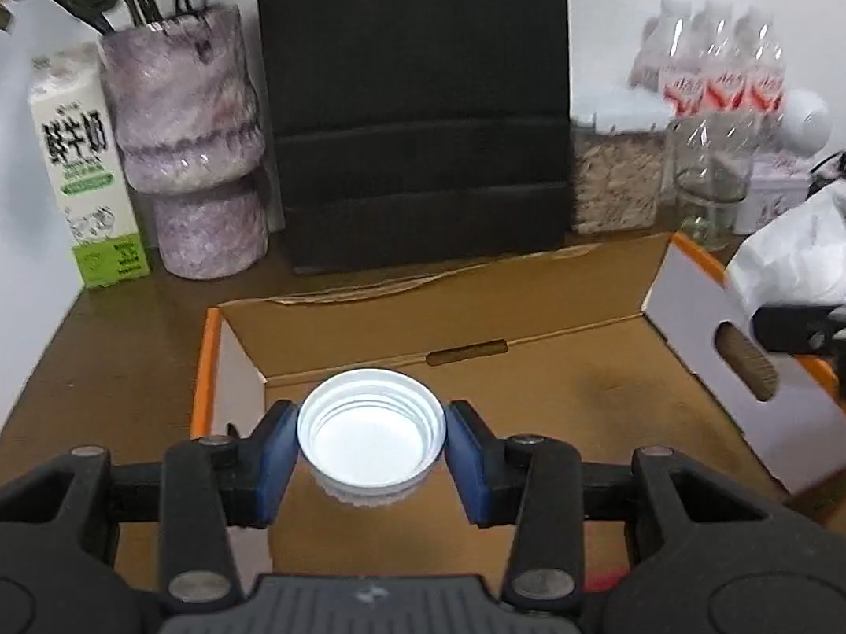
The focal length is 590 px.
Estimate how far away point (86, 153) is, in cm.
49.3
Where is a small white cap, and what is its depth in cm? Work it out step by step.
Pixel: (371, 436)
Endpoints: (344, 372), (404, 495)
Apparent span = √((404 - 344)² + (495 - 372)²) = 137 px
Real span ≈ 3.3 cm
Depth = focal length × real span / apparent span = 590 × 3.3 / 137 = 14.2 cm
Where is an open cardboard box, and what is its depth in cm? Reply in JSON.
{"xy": [537, 366], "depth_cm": 39.5}
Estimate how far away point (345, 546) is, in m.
0.286
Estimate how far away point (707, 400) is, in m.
0.340
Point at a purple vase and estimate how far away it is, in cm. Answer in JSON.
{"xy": [190, 153], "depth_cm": 47.1}
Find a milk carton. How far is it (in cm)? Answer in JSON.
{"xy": [88, 185], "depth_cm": 50.6}
